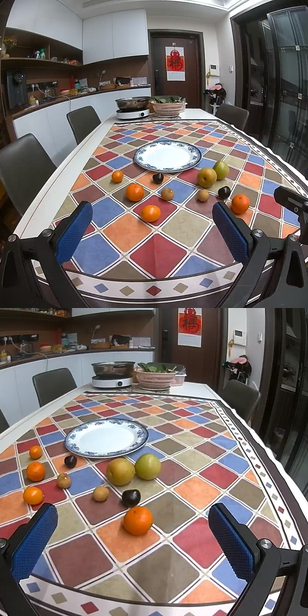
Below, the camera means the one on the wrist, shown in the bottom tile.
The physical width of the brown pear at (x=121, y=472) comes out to 0.052 m.
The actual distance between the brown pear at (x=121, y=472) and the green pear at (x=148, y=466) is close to 0.049 m.
